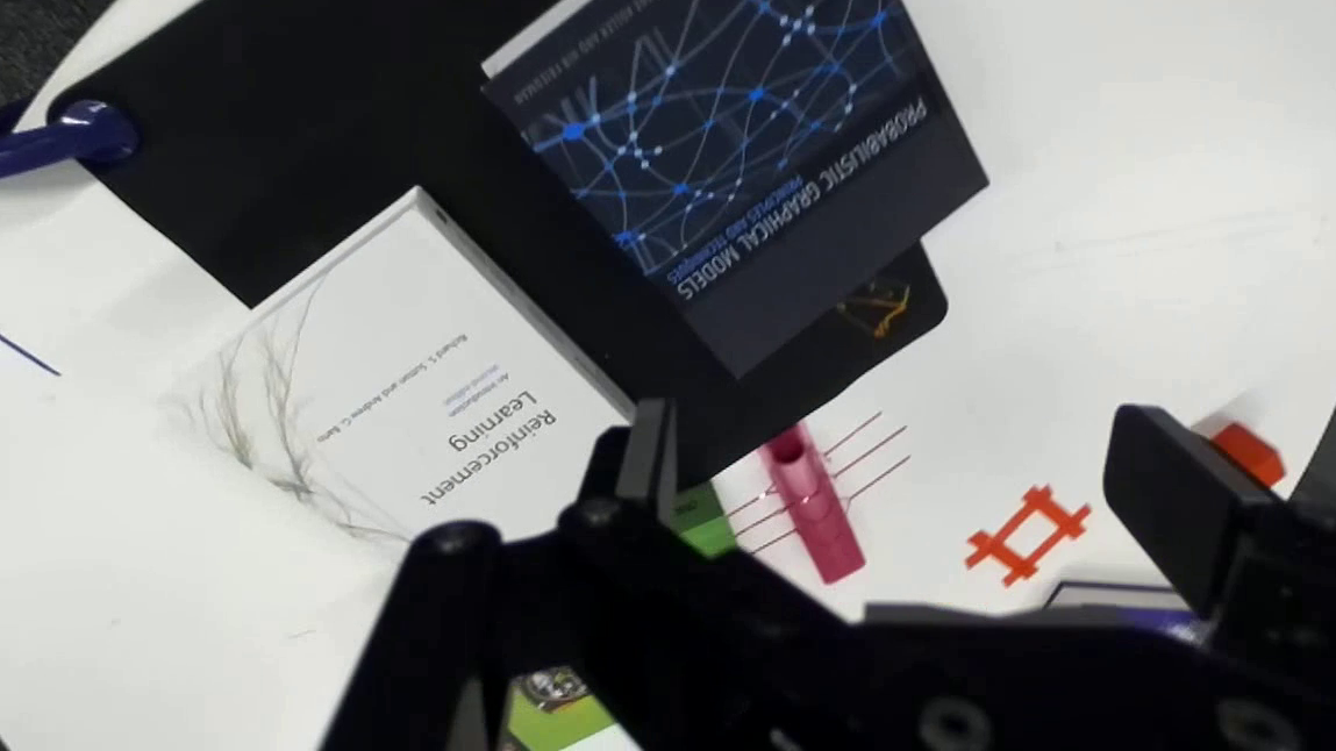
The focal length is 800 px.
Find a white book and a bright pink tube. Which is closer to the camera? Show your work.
White book: at (429, 378), depth ~ 46.7 cm
Bright pink tube: at (813, 503), depth ~ 63.6 cm
Compare the depths: 46.7 < 63.6
Closer: white book
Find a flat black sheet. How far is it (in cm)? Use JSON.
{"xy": [326, 76], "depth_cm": 41.4}
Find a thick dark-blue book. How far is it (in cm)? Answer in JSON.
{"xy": [744, 135], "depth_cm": 44.4}
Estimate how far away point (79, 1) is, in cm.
94.7
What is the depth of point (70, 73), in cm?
38.5
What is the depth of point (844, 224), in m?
0.490
